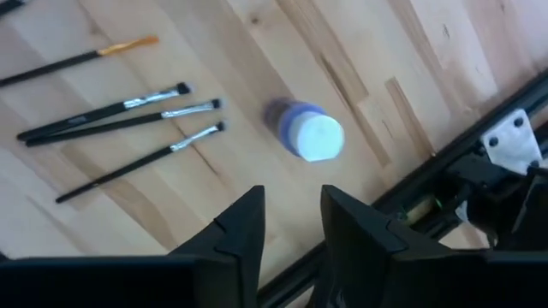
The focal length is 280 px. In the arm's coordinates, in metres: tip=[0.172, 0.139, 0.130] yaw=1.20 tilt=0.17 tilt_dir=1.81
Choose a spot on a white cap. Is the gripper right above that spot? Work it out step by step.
White cap: pixel (308, 135)
Where the gripper would land: (262, 130)
Offset right in the image ≈ 0.015 m
Offset up in the image ≈ 0.016 m
Image right, in the arm's axes = (cos(yaw), sin(yaw)) = (cos(1.20), sin(1.20)) = (0.362, 0.932)
Image up, in the arm's axes = (-sin(yaw), cos(yaw)) = (-0.932, 0.362)
Move = offset right · image right + offset up · image up = 0.015 · (0.362, 0.932) + 0.016 · (-0.932, 0.362) = (-0.009, 0.020) m
Goal = tip + move = (0.172, 0.139) + (-0.009, 0.020) = (0.163, 0.159) m
Length of the move = √((-0.009)² + 0.020²) = 0.022 m
Lined up (within 0.02 m)? 0.022 ≥ 0.02, so no
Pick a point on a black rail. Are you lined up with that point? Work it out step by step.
Black rail: pixel (445, 185)
Where the gripper would land: (262, 130)
Offset right in the image ≈ 0.171 m
Offset up in the image ≈ -0.051 m
Image right, in the arm's axes = (cos(yaw), sin(yaw)) = (cos(1.20), sin(1.20)) = (0.362, 0.932)
Image up, in the arm's axes = (-sin(yaw), cos(yaw)) = (-0.932, 0.362)
Move = offset right · image right + offset up · image up = 0.171 · (0.362, 0.932) + (-0.051) · (-0.932, 0.362) = (0.109, 0.141) m
Goal = tip + move = (0.172, 0.139) + (0.109, 0.141) = (0.281, 0.280) m
Length of the move = √(0.109² + 0.141²) = 0.178 m
Lined up (within 0.02 m)? 0.178 ≥ 0.02, so no
